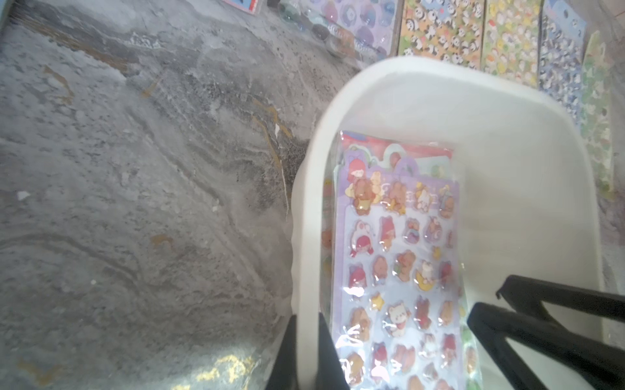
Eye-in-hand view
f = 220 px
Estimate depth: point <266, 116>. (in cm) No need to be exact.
~13 cm.

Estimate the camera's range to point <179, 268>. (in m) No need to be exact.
~0.11 m.

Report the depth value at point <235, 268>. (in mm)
~115 mm.

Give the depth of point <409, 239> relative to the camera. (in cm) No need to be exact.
~13 cm.

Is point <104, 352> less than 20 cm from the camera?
Yes.

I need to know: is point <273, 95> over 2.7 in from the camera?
Yes.

